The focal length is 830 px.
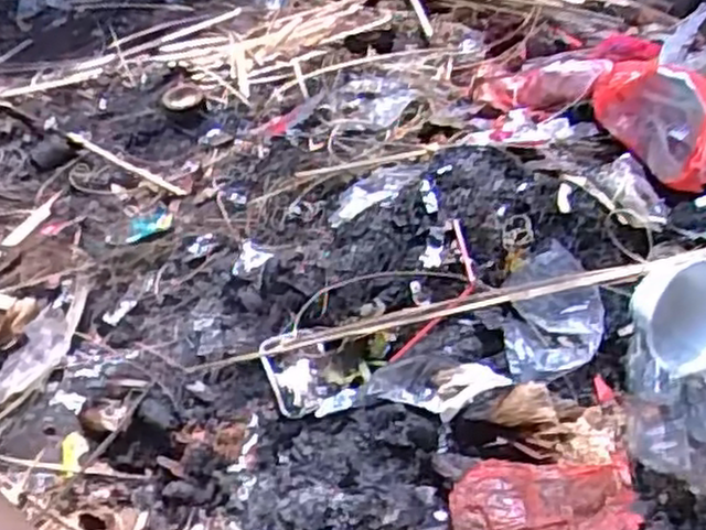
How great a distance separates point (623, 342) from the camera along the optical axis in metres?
0.970

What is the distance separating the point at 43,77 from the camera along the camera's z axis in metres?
1.950

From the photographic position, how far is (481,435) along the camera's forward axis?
890 millimetres

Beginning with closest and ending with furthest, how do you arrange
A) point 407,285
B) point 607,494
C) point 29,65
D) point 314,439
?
point 607,494, point 314,439, point 407,285, point 29,65

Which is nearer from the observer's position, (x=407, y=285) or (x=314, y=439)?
(x=314, y=439)

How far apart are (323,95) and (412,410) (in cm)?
85.1

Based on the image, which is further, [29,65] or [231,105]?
[29,65]

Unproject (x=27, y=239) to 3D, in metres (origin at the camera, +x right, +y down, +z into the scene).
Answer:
(-0.554, -0.043, 1.397)

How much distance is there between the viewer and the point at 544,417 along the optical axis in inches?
33.75

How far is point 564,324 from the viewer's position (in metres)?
0.965

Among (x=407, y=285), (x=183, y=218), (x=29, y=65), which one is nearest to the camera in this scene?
(x=407, y=285)

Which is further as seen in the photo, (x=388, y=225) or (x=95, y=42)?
(x=95, y=42)

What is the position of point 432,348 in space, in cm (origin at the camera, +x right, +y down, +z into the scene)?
(9.4, 9.9, 98.7)

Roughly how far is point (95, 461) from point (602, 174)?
0.715 metres

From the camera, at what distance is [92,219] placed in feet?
4.667

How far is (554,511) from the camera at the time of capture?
795 millimetres

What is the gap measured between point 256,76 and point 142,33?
0.353m

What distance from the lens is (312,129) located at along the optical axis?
1.466 meters

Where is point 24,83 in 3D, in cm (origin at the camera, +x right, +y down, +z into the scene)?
(-77.2, -42.8, 193.0)

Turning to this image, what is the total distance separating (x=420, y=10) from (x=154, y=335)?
1540 millimetres

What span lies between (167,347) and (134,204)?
1.373 ft

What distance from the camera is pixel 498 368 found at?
0.951 meters

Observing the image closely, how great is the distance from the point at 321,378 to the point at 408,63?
83.8 centimetres
